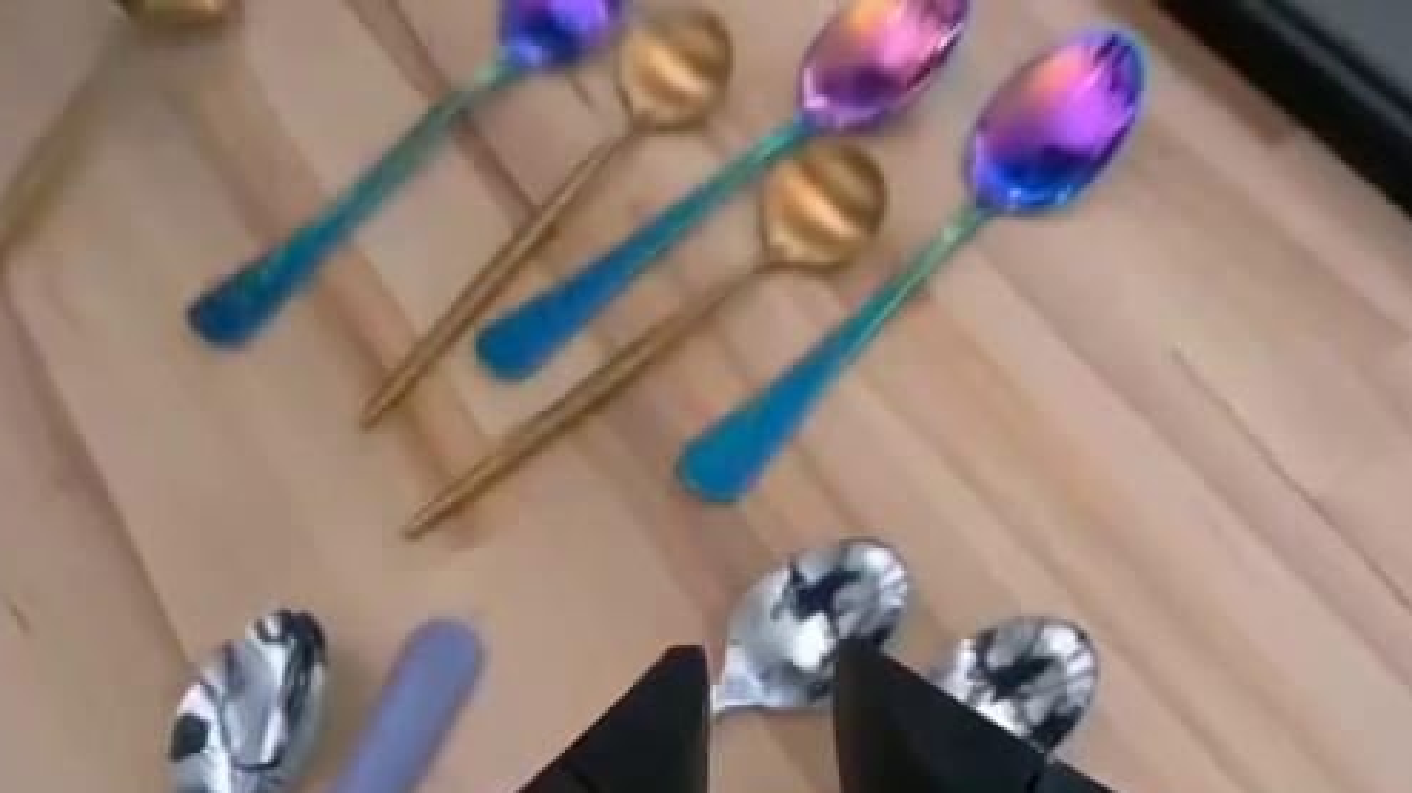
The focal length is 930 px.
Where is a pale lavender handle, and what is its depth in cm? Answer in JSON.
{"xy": [420, 700], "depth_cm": 22.5}
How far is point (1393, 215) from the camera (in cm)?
30.9
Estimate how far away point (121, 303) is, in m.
0.273
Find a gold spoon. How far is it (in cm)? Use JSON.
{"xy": [825, 186], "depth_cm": 27.9}
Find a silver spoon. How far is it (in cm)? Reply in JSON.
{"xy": [249, 714], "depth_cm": 20.9}
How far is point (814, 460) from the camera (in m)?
0.261
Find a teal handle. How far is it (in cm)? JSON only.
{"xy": [723, 460], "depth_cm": 25.8}
